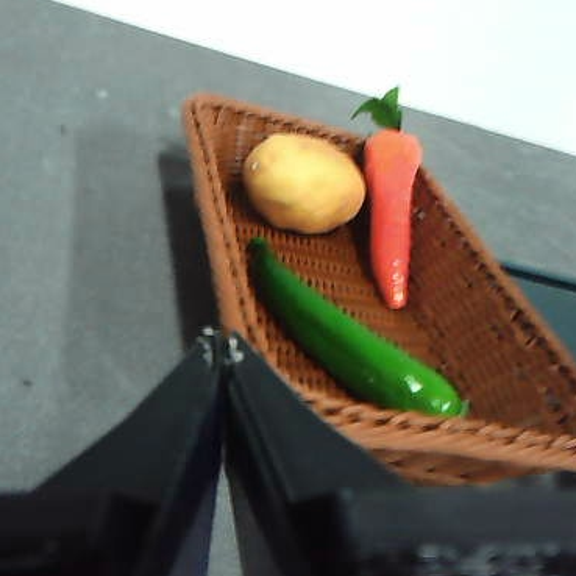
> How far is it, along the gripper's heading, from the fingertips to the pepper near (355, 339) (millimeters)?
around 200 mm
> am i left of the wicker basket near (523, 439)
yes
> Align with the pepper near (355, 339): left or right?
right
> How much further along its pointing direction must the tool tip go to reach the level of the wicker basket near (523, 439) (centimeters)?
around 13.9 cm
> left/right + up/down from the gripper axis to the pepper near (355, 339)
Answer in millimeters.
right: 67 mm, then down: 114 mm
